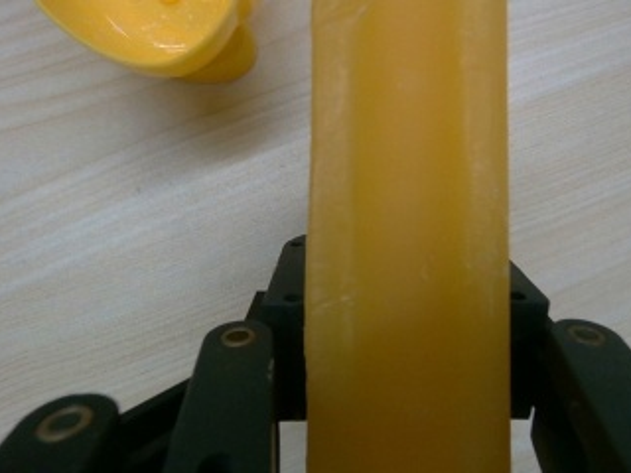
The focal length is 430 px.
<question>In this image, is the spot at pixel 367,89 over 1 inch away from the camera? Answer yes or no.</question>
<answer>Yes.</answer>
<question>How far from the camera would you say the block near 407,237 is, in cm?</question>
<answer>6.4 centimetres.</answer>
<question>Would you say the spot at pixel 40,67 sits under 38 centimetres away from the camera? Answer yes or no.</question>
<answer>Yes.</answer>
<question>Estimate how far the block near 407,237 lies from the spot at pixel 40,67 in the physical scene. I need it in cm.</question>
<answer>18.5 centimetres.</answer>
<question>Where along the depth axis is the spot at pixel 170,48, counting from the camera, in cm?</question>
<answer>12.9 centimetres.</answer>
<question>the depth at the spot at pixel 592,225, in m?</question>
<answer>0.172 metres.</answer>
